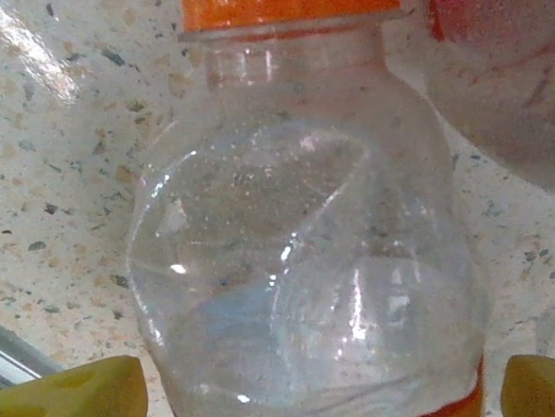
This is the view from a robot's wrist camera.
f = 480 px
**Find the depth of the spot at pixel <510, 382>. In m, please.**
0.087 m from the camera.

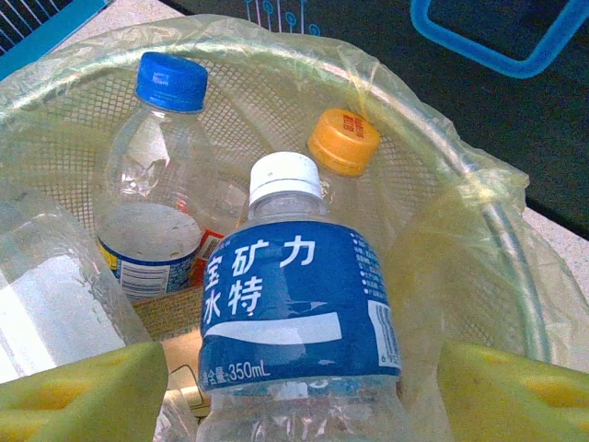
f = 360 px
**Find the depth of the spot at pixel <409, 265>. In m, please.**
0.194 m from the camera.

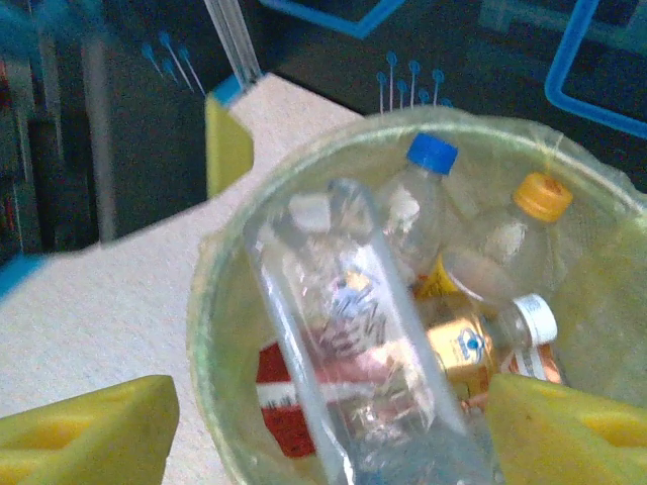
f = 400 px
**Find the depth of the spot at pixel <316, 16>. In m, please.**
0.581 m from the camera.

